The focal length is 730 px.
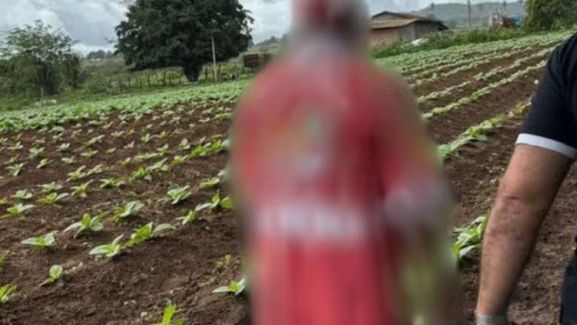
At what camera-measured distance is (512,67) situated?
64.6 ft

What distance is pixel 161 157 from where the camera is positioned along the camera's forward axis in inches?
419

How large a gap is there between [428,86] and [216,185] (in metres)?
10.6

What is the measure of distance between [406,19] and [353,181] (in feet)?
221

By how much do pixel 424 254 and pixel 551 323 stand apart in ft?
9.10

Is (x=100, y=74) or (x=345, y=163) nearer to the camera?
(x=345, y=163)

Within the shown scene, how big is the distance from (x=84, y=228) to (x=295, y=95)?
5.39 meters

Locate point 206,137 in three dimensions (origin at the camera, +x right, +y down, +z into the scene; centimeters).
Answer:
(-136, -41, 1203)

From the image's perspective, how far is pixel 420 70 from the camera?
23885 mm

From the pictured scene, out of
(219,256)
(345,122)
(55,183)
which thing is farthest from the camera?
(55,183)

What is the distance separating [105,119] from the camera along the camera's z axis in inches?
641

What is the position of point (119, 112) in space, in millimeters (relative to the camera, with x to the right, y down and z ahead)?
(-4178, -1249, 17816)

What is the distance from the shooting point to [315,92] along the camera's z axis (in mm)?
1478

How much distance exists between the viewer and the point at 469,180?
25.0ft

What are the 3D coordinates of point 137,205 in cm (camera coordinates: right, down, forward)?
(-146, 41, 698)

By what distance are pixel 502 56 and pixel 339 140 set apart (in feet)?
80.6

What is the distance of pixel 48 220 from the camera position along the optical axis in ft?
24.1

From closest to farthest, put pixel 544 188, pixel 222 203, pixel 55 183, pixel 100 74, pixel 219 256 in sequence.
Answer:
pixel 544 188, pixel 219 256, pixel 222 203, pixel 55 183, pixel 100 74

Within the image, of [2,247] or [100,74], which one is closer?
[2,247]

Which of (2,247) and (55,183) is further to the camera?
(55,183)

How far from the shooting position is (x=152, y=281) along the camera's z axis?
17.5ft

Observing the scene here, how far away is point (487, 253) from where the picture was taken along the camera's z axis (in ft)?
6.30

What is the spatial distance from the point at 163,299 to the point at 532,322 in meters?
2.39
